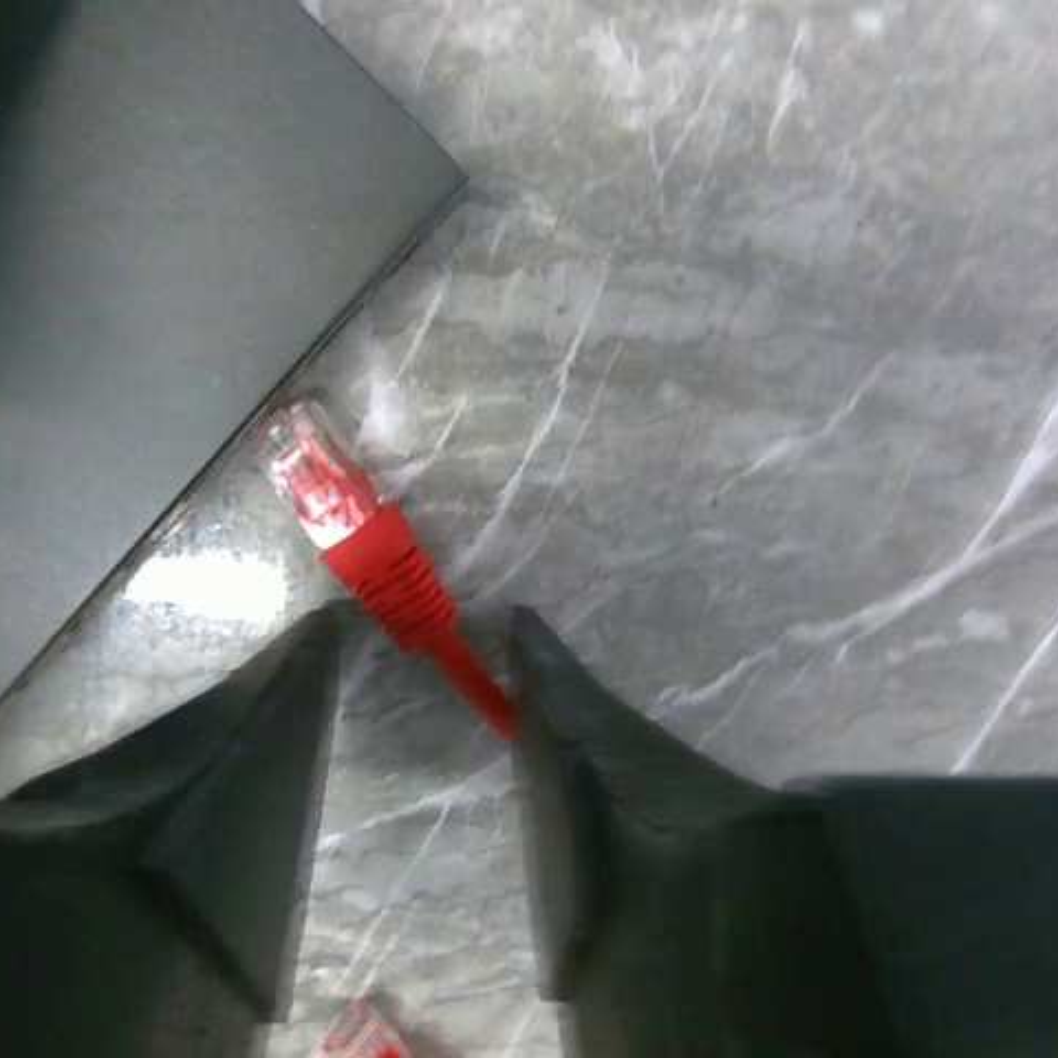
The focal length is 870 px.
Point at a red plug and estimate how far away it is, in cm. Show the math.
Location: (362, 534)
Edges: (357, 597), (424, 554)
Apparent size = √((424 - 357)² + (597 - 554)²) = 80 px
Real size ≈ 1.3 cm
Depth = focal length × real size / apparent size = 870 × 1.3 / 80 = 14.1 cm
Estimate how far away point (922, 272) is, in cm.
13.5
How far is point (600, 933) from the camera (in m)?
0.063
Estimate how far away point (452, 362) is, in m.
0.139
